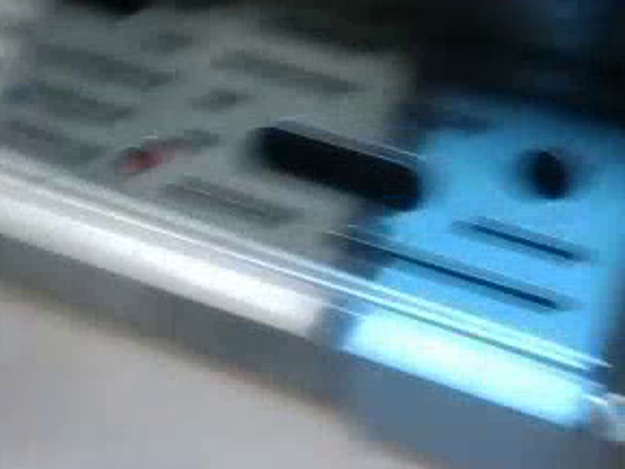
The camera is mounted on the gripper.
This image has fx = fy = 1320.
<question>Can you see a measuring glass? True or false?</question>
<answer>False.</answer>
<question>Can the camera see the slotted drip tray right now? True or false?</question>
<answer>True.</answer>
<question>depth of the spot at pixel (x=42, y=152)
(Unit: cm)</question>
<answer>Roughly 38.8cm.</answer>
